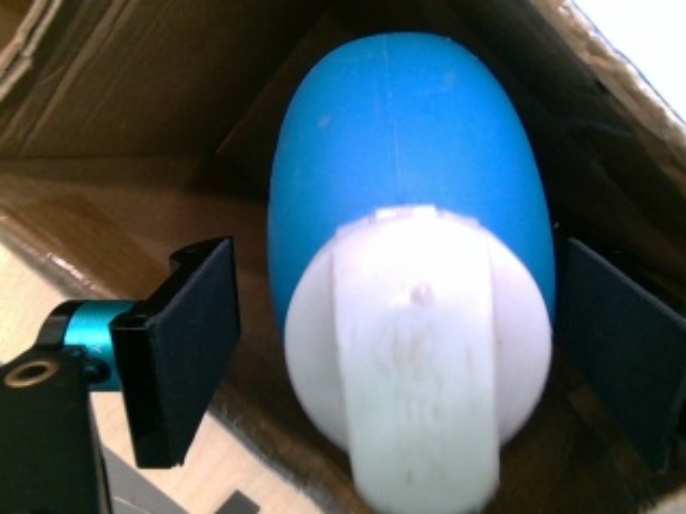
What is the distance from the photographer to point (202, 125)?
7.57 inches

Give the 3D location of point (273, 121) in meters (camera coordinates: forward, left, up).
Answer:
(0.238, 0.035, 0.070)

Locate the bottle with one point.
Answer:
(406, 140)

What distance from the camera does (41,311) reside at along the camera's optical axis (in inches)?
11.05

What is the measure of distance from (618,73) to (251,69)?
158 millimetres

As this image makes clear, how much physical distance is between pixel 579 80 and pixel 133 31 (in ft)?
0.303

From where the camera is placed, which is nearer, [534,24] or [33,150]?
[534,24]

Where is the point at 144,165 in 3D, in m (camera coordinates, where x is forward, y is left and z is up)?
(0.155, 0.066, 0.030)

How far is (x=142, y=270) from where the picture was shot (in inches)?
3.77

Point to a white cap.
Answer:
(416,330)

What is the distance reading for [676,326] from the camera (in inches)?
2.62

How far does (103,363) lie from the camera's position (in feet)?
0.231

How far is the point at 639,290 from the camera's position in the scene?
7.4 centimetres

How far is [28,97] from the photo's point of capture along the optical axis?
3.41 inches

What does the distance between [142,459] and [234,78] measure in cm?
15.6

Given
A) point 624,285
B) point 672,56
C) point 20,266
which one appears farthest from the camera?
point 20,266

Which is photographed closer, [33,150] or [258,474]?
[33,150]

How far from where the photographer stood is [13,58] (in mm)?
78
